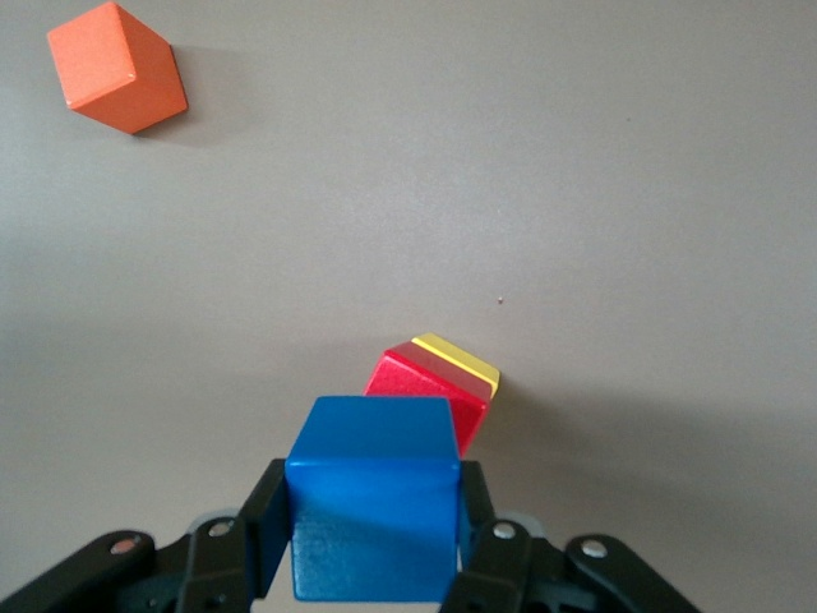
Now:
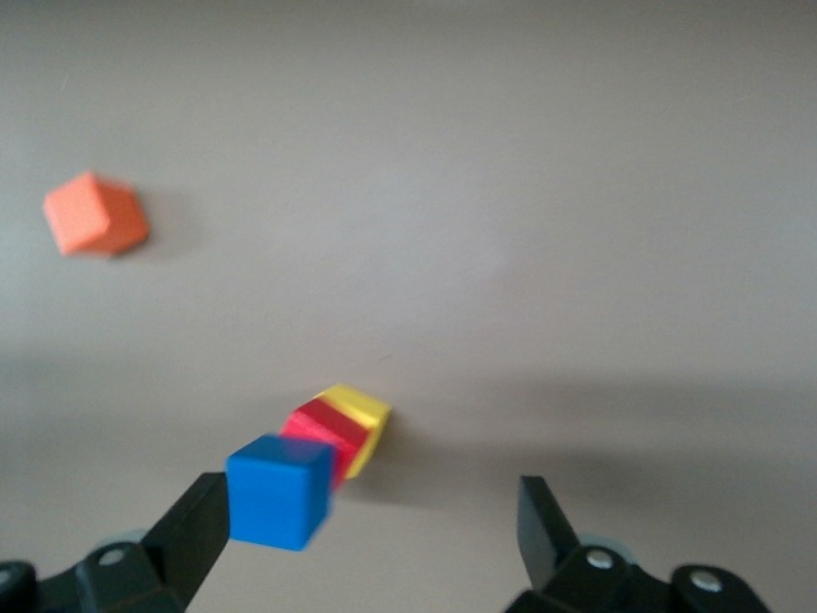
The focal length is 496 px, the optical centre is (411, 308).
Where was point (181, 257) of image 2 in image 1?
[228, 141]
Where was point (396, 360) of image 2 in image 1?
[517, 306]
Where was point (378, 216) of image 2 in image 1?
[513, 100]
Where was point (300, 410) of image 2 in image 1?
[401, 353]
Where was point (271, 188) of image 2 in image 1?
[362, 52]
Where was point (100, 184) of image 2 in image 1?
[124, 18]
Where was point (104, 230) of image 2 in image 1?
[127, 79]
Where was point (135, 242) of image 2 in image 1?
[170, 111]
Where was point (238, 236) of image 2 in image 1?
[309, 118]
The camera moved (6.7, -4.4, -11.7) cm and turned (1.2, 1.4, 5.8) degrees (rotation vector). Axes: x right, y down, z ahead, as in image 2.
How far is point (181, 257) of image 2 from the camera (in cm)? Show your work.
In image 1: (228, 141)
Lens distortion: small
Corrected for the turn = (228, 141) rotated by (-1.2, -1.4, -5.8) degrees = (200, 171)
Parallax in y = 171 - 257 = -86 px
Pixels from centre = 171 - 308 = -137 px
Depth = (focal length * move down - pixels from centre * move ahead) / parallax = (496 * (-4.4) - (-137) * (-11.7)) / (-86) = (-2182.4 - 1602.9) / (-86) = -3785.3 / (-86) = 44.0 cm
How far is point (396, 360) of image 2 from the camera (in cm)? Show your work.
In image 1: (517, 306)
Lens distortion: small
Corrected for the turn = (517, 306) rotated by (-1.2, -1.4, -5.8) degrees = (504, 306)
Parallax in x = 504 - 396 = 108 px
Pixels from centre = 504 - 411 = 93 px
Depth = (focal length * move right - pixels from centre * move ahead) / parallax = (496 * 6.7 - 93 * (-11.7)) / 108 = (3323.2 - (-1088.1)) / 108 = 4411.3 / 108 = 40.8 cm
